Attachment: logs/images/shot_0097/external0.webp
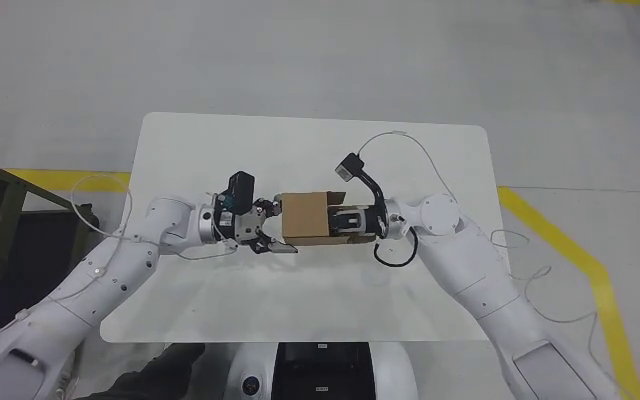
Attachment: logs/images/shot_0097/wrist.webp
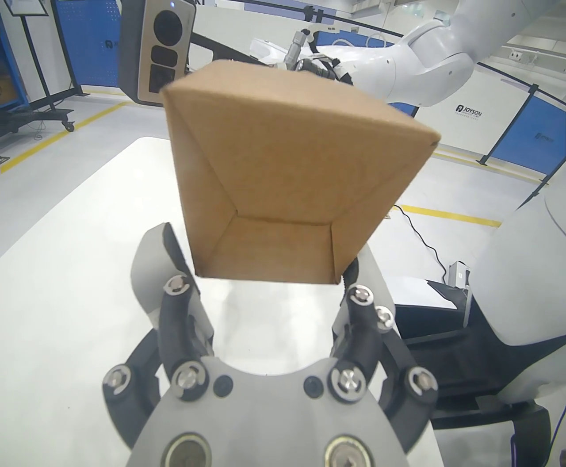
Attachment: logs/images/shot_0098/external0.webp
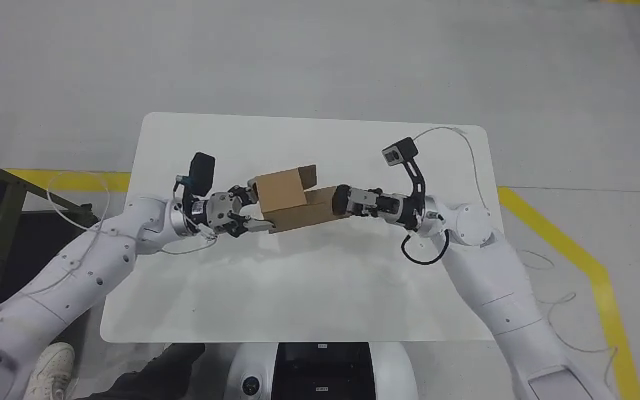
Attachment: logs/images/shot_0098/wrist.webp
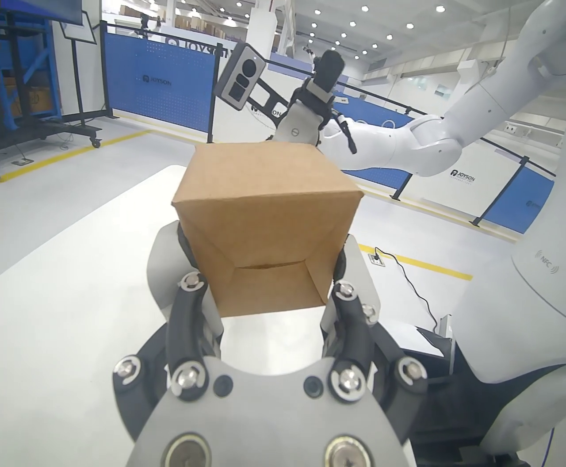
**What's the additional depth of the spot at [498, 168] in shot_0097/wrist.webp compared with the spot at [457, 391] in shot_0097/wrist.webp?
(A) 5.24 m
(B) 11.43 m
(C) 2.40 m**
C

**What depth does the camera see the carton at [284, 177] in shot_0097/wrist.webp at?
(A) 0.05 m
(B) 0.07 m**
B

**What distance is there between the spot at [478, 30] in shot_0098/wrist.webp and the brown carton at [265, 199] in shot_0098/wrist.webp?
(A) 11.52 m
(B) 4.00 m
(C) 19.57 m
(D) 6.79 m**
D

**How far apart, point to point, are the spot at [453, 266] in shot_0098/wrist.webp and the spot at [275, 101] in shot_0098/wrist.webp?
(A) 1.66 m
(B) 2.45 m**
B

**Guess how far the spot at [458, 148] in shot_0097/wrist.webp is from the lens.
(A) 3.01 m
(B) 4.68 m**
A

